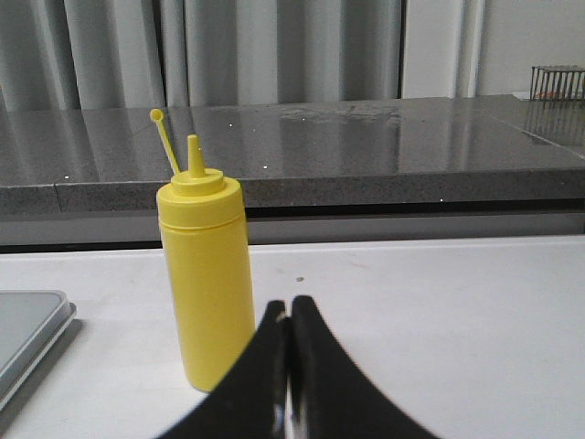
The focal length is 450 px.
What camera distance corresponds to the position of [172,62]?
112.3cm

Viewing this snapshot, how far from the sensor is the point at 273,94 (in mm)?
1157

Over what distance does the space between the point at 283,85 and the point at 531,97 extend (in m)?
0.586

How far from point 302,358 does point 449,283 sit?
1.478 feet

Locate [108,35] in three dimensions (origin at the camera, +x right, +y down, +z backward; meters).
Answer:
(-0.455, -0.436, -1.139)

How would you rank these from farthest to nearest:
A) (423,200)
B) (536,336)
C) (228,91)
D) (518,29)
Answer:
(228,91) > (518,29) > (423,200) > (536,336)

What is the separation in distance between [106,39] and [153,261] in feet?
2.628

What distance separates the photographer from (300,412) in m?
0.085

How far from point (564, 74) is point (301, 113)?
1.952 ft

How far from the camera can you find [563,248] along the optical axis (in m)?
0.560

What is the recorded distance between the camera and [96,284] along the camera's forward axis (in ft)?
1.735

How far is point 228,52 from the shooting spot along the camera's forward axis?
1.168 meters

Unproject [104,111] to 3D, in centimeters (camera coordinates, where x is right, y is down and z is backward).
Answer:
(-46.1, -24.4, -112.8)

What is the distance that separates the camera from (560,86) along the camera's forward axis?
1026 mm

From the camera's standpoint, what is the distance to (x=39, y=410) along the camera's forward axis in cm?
35.1

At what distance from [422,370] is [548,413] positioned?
9.2 cm

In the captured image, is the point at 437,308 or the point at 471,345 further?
the point at 437,308

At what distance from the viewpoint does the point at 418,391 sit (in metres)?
0.354

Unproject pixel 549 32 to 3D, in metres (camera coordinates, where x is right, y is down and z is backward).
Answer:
(0.600, -0.407, -1.046)

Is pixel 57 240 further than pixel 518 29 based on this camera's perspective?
No

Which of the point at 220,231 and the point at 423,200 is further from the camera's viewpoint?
the point at 423,200

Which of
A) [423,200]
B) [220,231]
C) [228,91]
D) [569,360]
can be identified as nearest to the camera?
[220,231]

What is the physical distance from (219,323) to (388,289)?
8.74 inches
